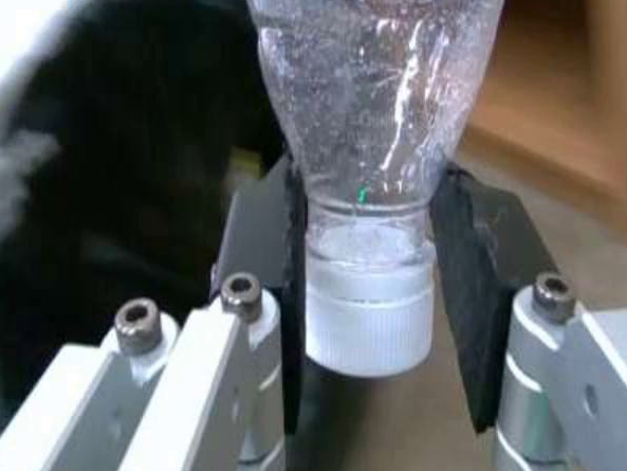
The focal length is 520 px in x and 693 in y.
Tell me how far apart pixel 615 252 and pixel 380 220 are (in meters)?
0.585

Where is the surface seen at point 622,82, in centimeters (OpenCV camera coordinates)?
(30.0, -11.2, 48.8)

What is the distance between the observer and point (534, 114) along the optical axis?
2.222 ft

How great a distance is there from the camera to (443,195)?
115 millimetres

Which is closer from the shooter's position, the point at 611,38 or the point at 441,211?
the point at 441,211

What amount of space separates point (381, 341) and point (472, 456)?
47.1 centimetres

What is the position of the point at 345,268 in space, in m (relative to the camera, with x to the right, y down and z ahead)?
(0.007, 0.005, 0.118)

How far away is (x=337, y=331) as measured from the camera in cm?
12.1

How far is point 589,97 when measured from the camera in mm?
650

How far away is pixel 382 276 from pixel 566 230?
601mm

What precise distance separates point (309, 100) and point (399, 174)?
0.023 m

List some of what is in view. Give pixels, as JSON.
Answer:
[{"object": "bottle", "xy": [373, 29]}]

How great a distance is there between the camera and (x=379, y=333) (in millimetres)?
119

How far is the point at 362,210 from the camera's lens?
0.115m

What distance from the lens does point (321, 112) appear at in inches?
4.22

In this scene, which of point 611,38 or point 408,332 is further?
point 611,38

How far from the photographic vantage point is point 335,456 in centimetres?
60.9
